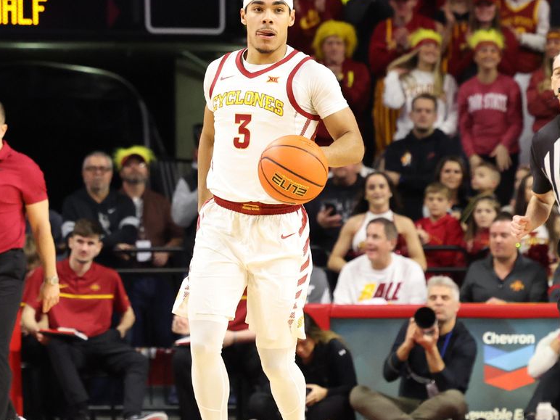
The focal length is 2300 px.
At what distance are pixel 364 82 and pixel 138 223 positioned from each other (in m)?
3.18

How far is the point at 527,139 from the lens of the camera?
22.3 metres

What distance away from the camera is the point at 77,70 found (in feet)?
88.0

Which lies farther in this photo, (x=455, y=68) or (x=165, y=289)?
(x=455, y=68)

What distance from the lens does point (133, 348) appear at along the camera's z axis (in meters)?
17.3

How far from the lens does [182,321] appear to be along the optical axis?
16.5 meters

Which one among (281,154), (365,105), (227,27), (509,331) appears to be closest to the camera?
(281,154)

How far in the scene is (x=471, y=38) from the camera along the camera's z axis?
22.5 metres

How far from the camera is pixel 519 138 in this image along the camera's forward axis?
2208cm

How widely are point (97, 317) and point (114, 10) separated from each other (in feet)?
10.1

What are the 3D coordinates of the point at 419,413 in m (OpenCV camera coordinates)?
(0.92, 1.34, 15.14)

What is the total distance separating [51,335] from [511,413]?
333 centimetres

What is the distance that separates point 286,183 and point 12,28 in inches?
331

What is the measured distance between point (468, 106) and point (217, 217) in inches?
433

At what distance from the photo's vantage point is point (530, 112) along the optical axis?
2211 centimetres

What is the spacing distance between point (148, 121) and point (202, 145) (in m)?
14.9

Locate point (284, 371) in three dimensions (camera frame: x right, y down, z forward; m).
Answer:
(0.02, 0.80, 11.35)

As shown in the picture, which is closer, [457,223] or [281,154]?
[281,154]

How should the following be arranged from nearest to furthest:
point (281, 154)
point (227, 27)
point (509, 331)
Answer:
1. point (281, 154)
2. point (509, 331)
3. point (227, 27)

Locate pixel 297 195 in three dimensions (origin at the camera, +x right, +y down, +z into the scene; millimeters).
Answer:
(80, -66, 10424)

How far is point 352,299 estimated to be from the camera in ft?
58.4

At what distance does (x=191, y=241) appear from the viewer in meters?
19.6
